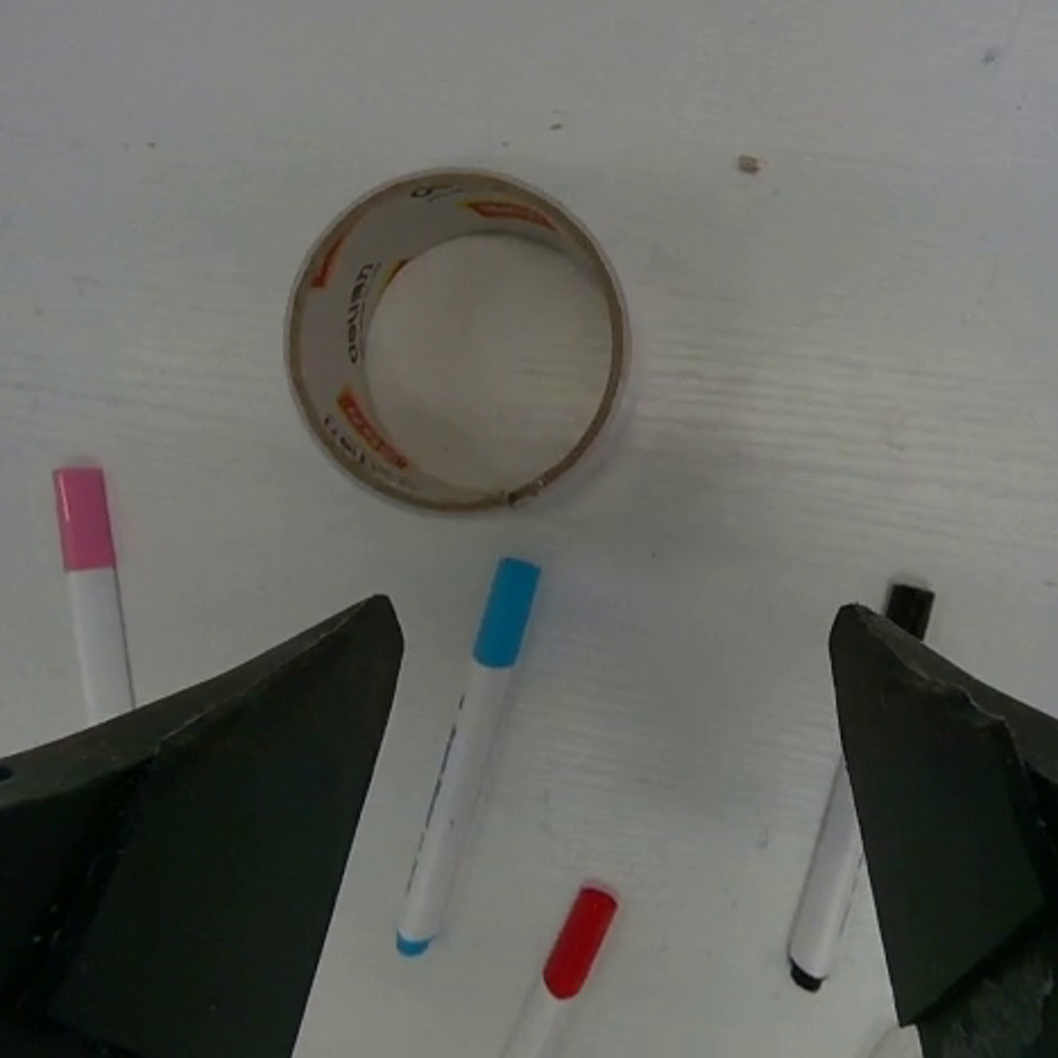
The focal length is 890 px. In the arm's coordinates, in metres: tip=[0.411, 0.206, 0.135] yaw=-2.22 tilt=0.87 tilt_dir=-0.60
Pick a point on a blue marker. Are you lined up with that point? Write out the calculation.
Blue marker: at (517, 581)
Where the gripper would land if lowered straight down: (652, 577)
Gap right in the image ≈ -0.037 m
Gap up in the image ≈ -0.001 m
Image right, in the arm's axes = (cos(yaw), sin(yaw)) = (cos(-2.22), sin(-2.22)) = (-0.605, -0.797)
Image up, in the arm's axes = (-sin(yaw), cos(yaw)) = (0.797, -0.605)
Move = gap right × image right + gap up × image up = -0.037 × (-0.605, -0.797) + (-0.001) × (0.797, -0.605) = (0.022, 0.030) m
New position = tip + move = (0.411, 0.206) + (0.022, 0.030) = (0.433, 0.236) m
Distance to move = √(0.022² + 0.030²) = 0.037 m
Lined up (within 0.02 m)? 0.037 ≥ 0.02, so no
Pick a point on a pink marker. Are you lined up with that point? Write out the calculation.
Pink marker: at (89, 558)
Where the gripper would land if lowered straight down: (652, 577)
Gap right in the image ≈ -0.165 m
Gap up in the image ≈ 0.004 m
Image right, in the arm's axes = (cos(yaw), sin(yaw)) = (cos(-2.22), sin(-2.22)) = (-0.605, -0.797)
Image up, in the arm's axes = (-sin(yaw), cos(yaw)) = (0.797, -0.605)
Move = gap right × image right + gap up × image up = -0.165 × (-0.605, -0.797) + 0.004 × (0.797, -0.605) = (0.103, 0.129) m
New position = tip + move = (0.411, 0.206) + (0.103, 0.129) = (0.514, 0.335) m
Distance to move = √(0.103² + 0.129²) = 0.165 m
Lined up (within 0.02 m)? 0.165 ≥ 0.02, so no
